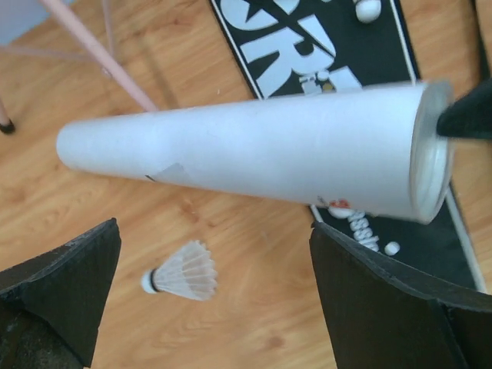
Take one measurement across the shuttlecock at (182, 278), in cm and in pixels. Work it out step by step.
Real size ~ 5.3 cm
Edge pixels: (168, 259), (197, 300)
Apparent size = sqrt((197 - 168)**2 + (300 - 259)**2) = 50 px
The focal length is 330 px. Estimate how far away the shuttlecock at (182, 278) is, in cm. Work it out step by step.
Depth = focal length * real size / apparent size = 330 * 5.3 / 50 = 35.0 cm
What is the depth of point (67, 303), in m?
0.095
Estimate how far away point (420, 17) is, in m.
0.391
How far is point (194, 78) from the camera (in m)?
0.447
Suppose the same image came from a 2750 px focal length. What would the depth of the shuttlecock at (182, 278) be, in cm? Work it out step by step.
Depth = focal length * real size / apparent size = 2750 * 5.3 / 50 = 291.5 cm
